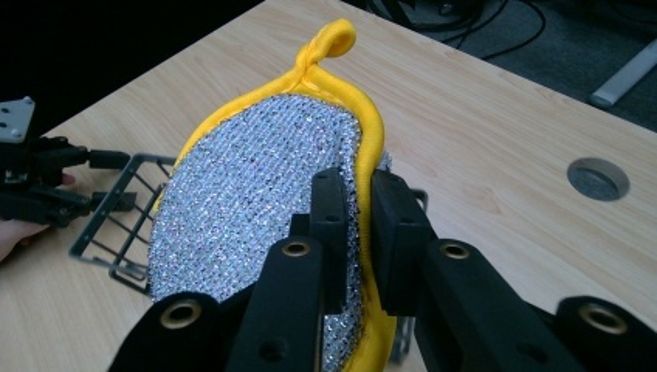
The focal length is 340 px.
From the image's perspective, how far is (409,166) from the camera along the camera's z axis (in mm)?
351

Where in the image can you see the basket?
(116,225)

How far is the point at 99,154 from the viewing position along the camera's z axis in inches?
14.72

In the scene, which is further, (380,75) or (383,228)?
(380,75)

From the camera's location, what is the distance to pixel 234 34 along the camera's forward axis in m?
0.53

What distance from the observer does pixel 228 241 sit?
0.351 feet

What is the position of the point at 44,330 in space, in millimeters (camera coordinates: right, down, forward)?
(-262, 134, 309)

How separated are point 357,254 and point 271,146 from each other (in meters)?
0.05

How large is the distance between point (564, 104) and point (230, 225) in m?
0.40

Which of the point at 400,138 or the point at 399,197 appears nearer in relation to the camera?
the point at 399,197

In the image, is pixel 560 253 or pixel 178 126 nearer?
pixel 560 253

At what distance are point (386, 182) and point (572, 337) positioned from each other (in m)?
0.06

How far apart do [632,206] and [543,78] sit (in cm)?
119.2

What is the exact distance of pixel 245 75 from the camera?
469 millimetres

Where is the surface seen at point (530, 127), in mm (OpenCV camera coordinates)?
(215, -61, 355)

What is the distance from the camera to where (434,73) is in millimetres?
420

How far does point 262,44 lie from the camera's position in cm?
50.5

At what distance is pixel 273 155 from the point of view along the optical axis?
116 mm
